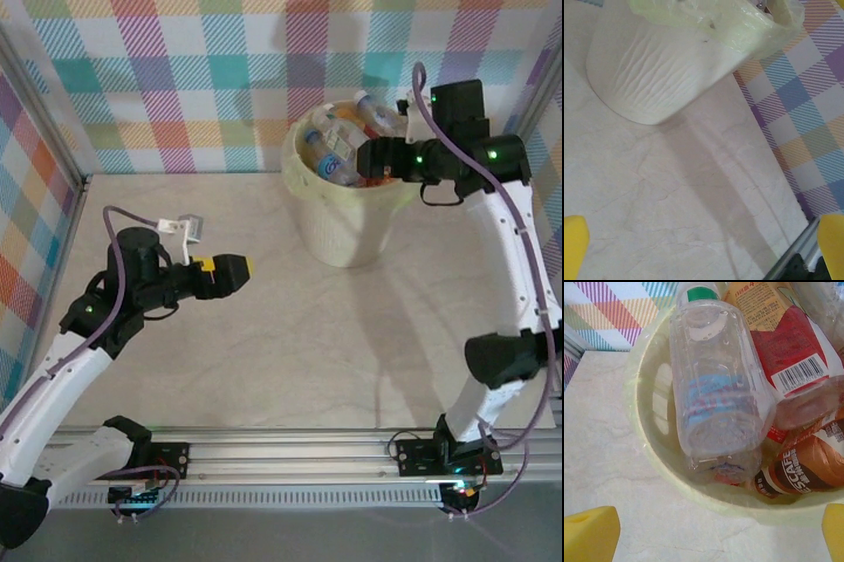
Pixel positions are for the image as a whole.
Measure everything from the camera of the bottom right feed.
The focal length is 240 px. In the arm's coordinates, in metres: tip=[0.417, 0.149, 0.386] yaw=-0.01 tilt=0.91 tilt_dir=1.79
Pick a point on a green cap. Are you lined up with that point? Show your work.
Green cap: at (702, 293)
Spot straight below the gripper: (777, 529)
Offset right in the image: about -0.021 m
Offset up in the image: about 0.172 m
Image right, in the arm's axes = (cos(yaw), sin(yaw)) = (cos(-0.01), sin(-0.01)) = (1.000, -0.010)
Image up, in the arm's axes = (-sin(yaw), cos(yaw)) = (0.010, 1.000)
Move = offset right * image right + offset up * image up = -0.021 * (1.000, -0.010) + 0.172 * (0.010, 1.000) = (-0.019, 0.172) m
Goal = tip + move = (0.417, 0.149) + (-0.019, 0.172) = (0.398, 0.321) m
Distance to move = sqrt((-0.019)^2 + 0.172^2) = 0.173 m
Lined up (within 0.02 m)? 0.173 >= 0.02, so no
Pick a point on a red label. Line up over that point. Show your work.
Red label: at (797, 348)
Spot straight below the gripper: (777, 529)
Offset right in the image: about 0.046 m
Offset up in the image: about 0.115 m
Image right, in the arm's axes = (cos(yaw), sin(yaw)) = (cos(-0.01), sin(-0.01)) = (1.000, -0.010)
Image up, in the arm's axes = (-sin(yaw), cos(yaw)) = (0.010, 1.000)
Move = offset right * image right + offset up * image up = 0.046 * (1.000, -0.010) + 0.115 * (0.010, 1.000) = (0.047, 0.115) m
Goal = tip + move = (0.417, 0.149) + (0.047, 0.115) = (0.464, 0.264) m
Distance to move = sqrt(0.047^2 + 0.115^2) = 0.124 m
Already lined up (within 0.02 m)? 0.124 >= 0.02, so no
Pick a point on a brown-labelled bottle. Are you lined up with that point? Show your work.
Brown-labelled bottle: at (815, 460)
Spot straight below the gripper: (777, 529)
Offset right in the image: about 0.052 m
Offset up in the image: about 0.050 m
Image right, in the arm's axes = (cos(yaw), sin(yaw)) = (cos(-0.01), sin(-0.01)) = (1.000, -0.010)
Image up, in the arm's axes = (-sin(yaw), cos(yaw)) = (0.010, 1.000)
Move = offset right * image right + offset up * image up = 0.052 * (1.000, -0.010) + 0.050 * (0.010, 1.000) = (0.052, 0.049) m
Goal = tip + move = (0.417, 0.149) + (0.052, 0.049) = (0.469, 0.198) m
Distance to move = sqrt(0.052^2 + 0.049^2) = 0.071 m
Lined up (within 0.02 m)? 0.071 >= 0.02, so no
